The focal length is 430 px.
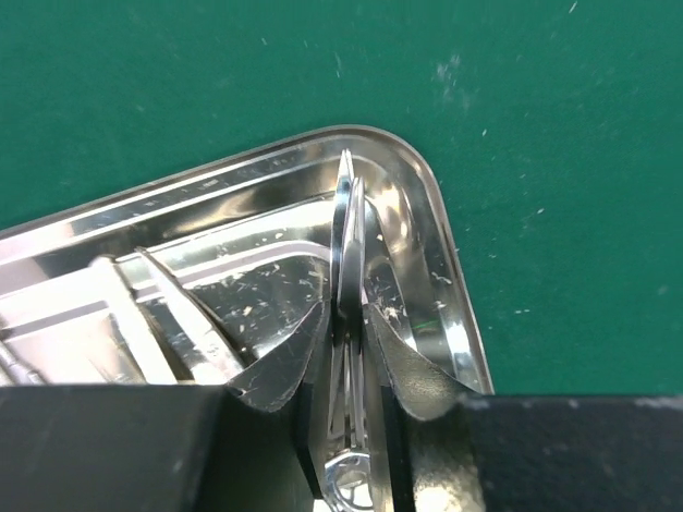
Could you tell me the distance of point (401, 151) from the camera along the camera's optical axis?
0.158m

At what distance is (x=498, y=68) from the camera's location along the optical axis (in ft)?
0.509

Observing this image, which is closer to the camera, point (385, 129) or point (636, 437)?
point (636, 437)

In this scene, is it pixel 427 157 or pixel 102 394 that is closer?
pixel 102 394

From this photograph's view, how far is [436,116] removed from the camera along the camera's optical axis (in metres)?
0.158

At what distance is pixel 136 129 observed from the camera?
6.31 inches

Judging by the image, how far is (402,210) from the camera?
16.0cm

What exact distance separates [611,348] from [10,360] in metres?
0.241

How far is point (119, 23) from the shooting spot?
0.511 ft

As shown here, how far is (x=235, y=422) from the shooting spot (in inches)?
1.58

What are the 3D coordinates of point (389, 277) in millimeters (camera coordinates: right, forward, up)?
(18, 165, -8)

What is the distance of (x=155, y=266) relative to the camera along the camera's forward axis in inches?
6.53

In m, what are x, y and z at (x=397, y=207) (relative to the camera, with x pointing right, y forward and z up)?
(0.021, 0.160, 0.018)

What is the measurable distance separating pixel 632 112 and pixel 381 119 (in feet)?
0.307

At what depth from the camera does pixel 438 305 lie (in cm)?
16.5

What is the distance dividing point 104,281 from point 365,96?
0.122 metres

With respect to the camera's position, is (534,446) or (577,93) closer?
(534,446)

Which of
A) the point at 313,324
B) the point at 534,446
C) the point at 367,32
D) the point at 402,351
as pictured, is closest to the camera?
the point at 534,446

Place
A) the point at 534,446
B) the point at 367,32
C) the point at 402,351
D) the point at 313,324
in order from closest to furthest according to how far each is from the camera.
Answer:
the point at 534,446 < the point at 402,351 < the point at 313,324 < the point at 367,32

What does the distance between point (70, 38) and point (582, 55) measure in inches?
7.33

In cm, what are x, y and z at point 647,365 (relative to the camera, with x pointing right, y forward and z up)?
(12.4, 16.9, -4.4)

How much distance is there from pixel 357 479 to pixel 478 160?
0.135 m

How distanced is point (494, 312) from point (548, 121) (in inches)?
2.94
